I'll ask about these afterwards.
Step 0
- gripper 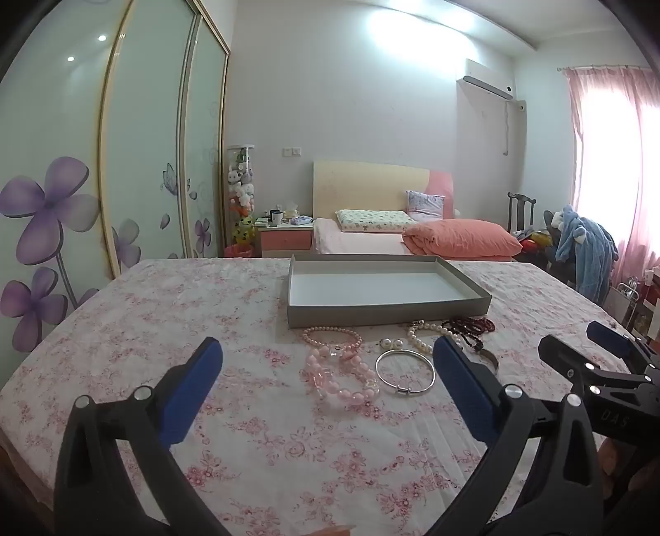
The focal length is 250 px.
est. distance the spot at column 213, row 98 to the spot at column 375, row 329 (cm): 227.9
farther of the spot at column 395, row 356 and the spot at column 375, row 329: spot at column 375, row 329
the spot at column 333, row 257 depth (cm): 51.5
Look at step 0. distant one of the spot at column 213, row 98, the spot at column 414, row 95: spot at column 414, row 95
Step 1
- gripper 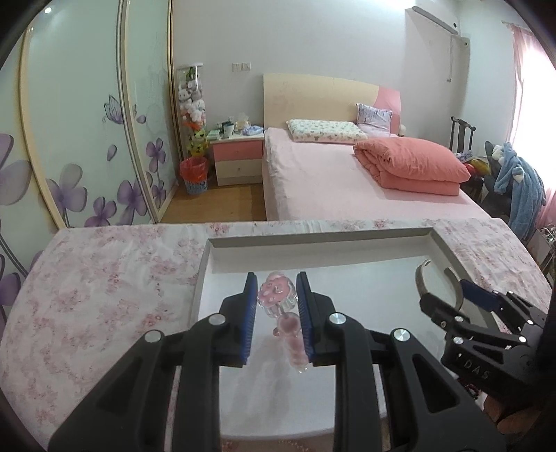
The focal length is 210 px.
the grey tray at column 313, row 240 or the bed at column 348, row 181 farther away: bed
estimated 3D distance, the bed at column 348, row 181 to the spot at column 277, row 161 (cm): 46.0
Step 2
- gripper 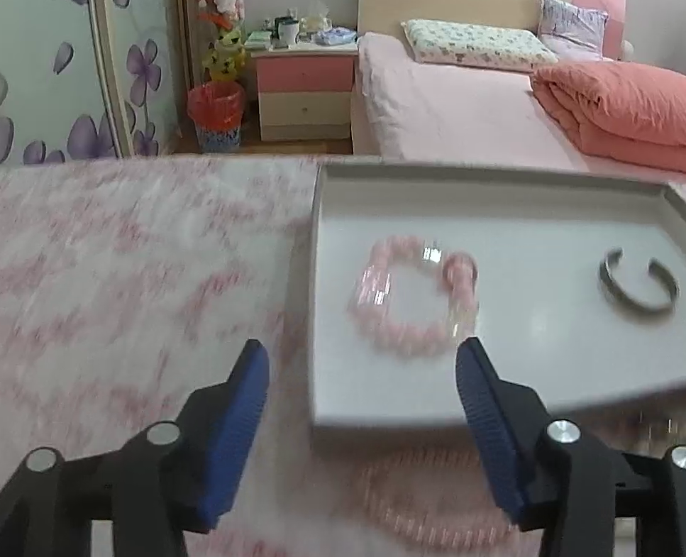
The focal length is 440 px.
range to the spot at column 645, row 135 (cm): 97.1
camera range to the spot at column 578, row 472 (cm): 6.3
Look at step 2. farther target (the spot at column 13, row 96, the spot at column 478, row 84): spot at column 478, row 84
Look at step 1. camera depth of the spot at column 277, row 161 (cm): 130.2
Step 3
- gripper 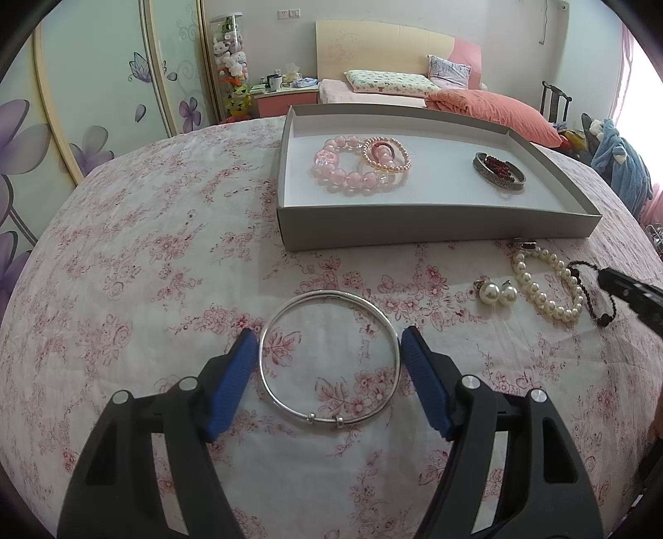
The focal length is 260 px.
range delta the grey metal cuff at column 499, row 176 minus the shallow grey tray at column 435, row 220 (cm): 6.0
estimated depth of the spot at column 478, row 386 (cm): 6.9
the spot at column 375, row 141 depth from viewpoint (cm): 22.3
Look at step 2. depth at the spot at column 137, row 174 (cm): 36.7
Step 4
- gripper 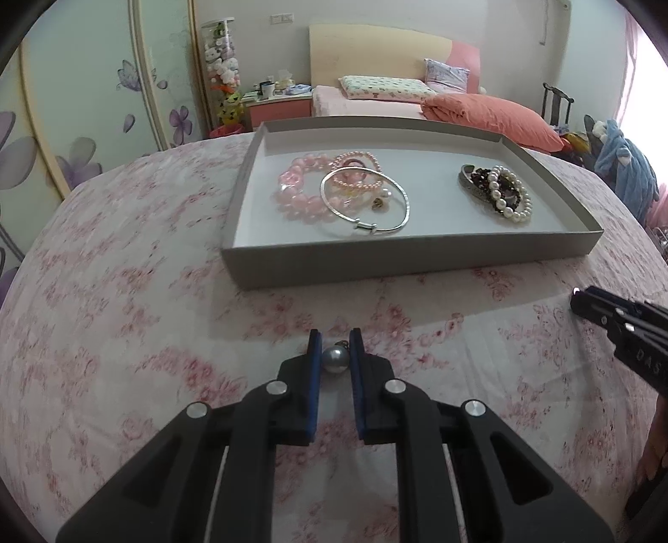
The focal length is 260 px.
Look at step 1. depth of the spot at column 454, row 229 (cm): 31.5
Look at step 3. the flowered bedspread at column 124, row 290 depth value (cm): 13.8
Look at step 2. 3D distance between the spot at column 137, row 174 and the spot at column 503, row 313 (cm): 33.2
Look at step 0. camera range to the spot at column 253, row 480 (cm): 13.4
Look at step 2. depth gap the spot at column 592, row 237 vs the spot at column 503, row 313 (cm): 5.7
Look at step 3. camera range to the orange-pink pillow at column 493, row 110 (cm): 84.2
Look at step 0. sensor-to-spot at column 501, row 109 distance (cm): 213.5
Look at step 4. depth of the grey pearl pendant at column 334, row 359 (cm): 11.5
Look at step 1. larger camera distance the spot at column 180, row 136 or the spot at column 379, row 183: spot at column 180, row 136
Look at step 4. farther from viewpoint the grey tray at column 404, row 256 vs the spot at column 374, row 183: spot at column 374, row 183
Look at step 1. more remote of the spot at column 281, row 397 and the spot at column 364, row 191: spot at column 364, row 191
